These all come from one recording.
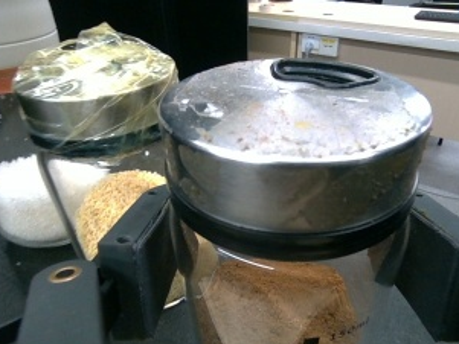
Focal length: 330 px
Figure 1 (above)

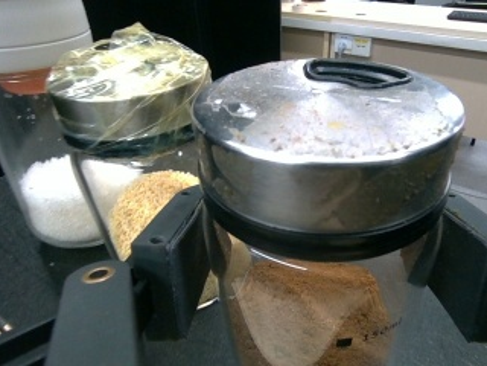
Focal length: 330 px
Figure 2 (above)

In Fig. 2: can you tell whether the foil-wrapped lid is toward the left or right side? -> left
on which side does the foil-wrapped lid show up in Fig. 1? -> left
